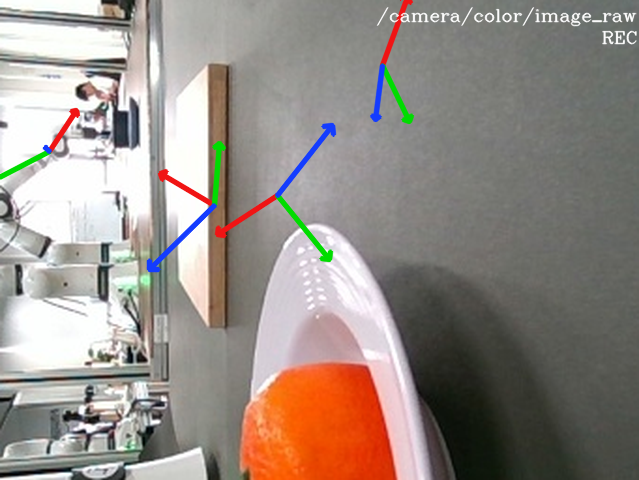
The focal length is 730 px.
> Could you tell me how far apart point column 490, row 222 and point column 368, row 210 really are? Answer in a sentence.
That's roughly 10.2 cm.
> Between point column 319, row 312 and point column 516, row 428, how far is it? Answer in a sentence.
I get 10.0 cm.
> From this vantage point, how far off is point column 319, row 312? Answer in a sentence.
I'd say 27.1 cm.
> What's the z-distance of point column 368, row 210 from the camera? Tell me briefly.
Roughly 30.5 cm from the viewpoint.
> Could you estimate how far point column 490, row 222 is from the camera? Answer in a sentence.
I'd estimate 20.6 cm.
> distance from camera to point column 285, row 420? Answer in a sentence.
That's 21.8 cm.
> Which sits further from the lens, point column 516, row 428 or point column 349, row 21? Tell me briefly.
Looks like point column 349, row 21.
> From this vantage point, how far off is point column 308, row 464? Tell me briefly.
Estimated at 20.8 cm.
